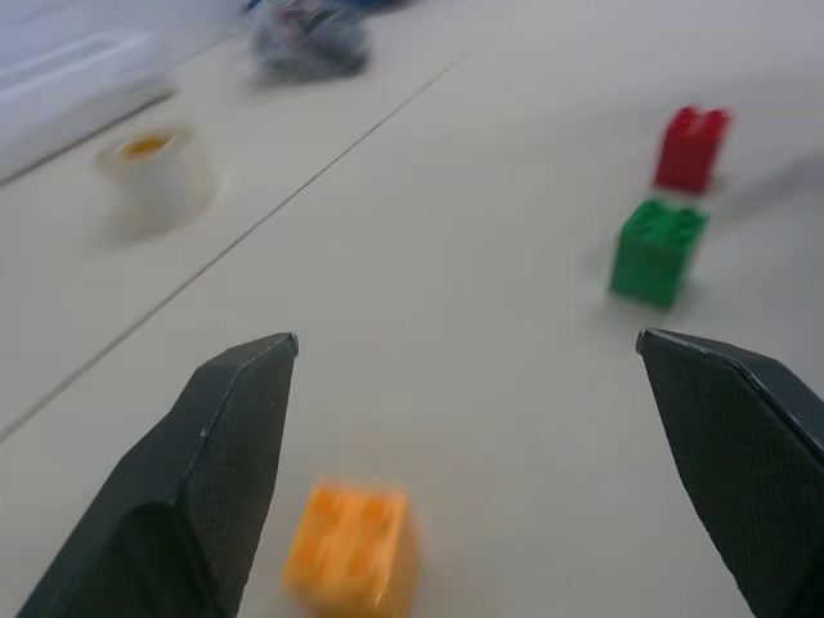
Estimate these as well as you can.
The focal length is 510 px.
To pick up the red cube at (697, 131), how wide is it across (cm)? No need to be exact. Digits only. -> 3
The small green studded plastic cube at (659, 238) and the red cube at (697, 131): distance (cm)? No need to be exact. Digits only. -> 11
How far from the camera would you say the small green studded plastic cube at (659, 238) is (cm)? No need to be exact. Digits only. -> 23
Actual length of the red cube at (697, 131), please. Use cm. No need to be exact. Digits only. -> 5
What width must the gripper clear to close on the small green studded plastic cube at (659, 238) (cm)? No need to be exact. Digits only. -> 3
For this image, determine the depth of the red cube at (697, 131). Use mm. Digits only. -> 289
